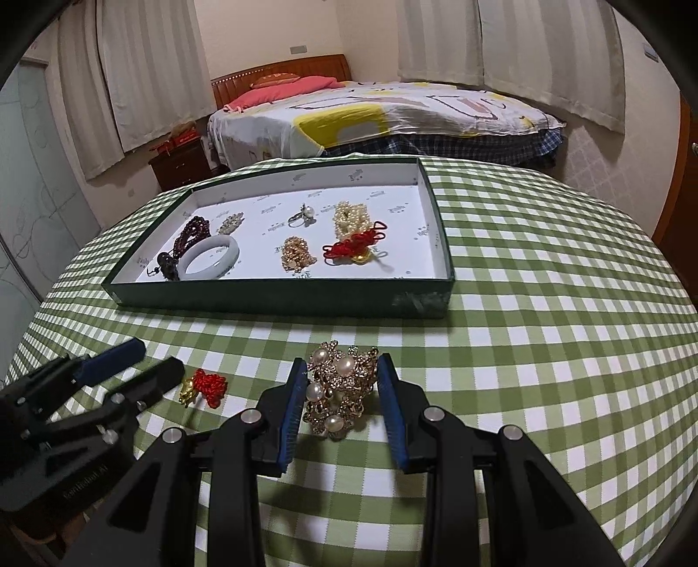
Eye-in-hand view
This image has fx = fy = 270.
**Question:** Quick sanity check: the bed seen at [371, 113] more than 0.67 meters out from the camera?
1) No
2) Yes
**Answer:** 1) No

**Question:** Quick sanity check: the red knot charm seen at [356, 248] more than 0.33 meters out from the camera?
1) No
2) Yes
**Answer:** 1) No

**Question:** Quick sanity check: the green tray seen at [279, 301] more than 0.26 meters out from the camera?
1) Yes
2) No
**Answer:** 2) No

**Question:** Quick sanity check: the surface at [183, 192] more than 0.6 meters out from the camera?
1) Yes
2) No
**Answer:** 2) No

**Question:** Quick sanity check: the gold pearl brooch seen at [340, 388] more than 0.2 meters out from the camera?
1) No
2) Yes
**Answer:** 1) No

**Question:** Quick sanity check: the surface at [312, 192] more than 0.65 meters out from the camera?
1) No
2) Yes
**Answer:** 1) No

